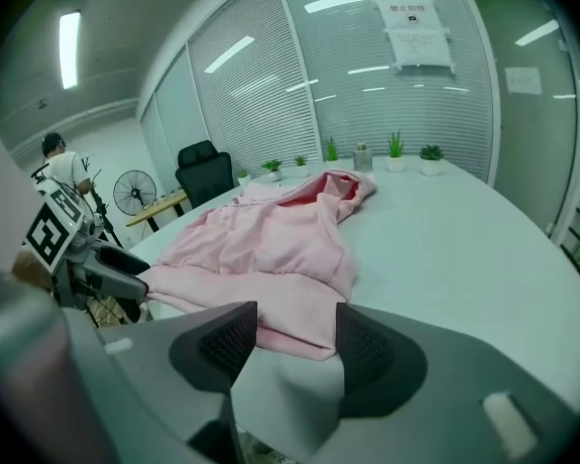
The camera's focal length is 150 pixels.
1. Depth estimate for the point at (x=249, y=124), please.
approx. 105.0 cm
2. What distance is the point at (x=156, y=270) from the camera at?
approx. 19.7 cm
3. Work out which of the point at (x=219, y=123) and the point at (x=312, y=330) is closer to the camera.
the point at (x=312, y=330)
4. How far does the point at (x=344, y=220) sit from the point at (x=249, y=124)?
approx. 123.8 cm
